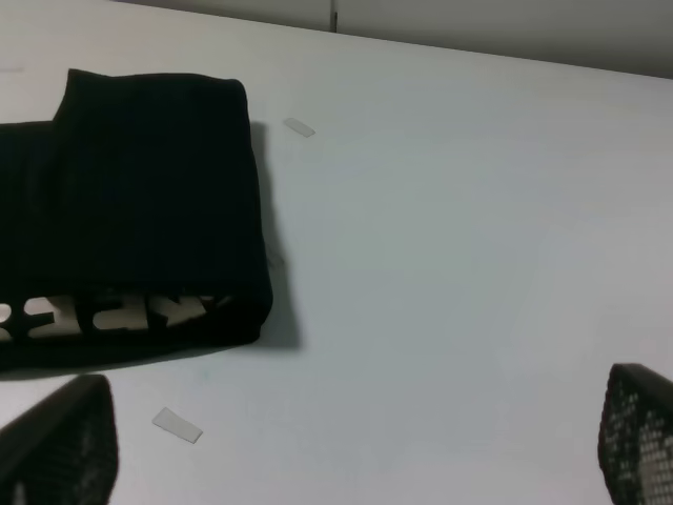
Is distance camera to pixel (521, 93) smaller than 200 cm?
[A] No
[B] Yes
B

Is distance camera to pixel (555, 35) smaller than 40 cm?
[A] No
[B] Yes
A

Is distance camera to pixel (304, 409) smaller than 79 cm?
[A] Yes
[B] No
A

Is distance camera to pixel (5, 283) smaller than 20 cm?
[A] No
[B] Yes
A

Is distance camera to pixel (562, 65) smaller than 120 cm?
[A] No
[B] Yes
B

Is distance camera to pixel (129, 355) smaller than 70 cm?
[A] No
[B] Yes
B

